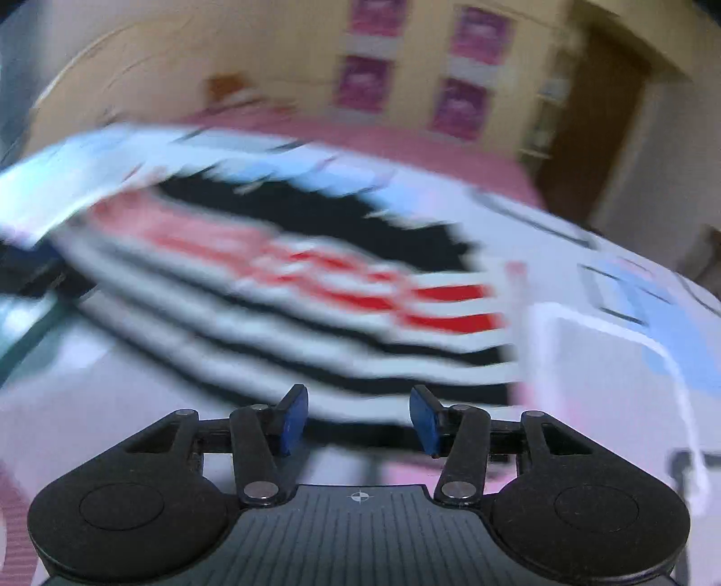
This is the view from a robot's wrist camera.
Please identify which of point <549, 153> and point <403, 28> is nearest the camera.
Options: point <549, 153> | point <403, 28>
point <403, 28>
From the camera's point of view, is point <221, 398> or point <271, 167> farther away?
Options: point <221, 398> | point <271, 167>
point <271, 167>
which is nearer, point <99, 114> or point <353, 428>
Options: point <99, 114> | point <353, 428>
point <353, 428>
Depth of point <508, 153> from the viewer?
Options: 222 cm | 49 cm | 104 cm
222 cm
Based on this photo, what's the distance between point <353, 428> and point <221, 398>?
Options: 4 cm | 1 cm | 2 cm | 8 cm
8 cm
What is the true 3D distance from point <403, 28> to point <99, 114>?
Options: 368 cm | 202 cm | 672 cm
202 cm
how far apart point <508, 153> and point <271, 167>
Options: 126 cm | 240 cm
240 cm
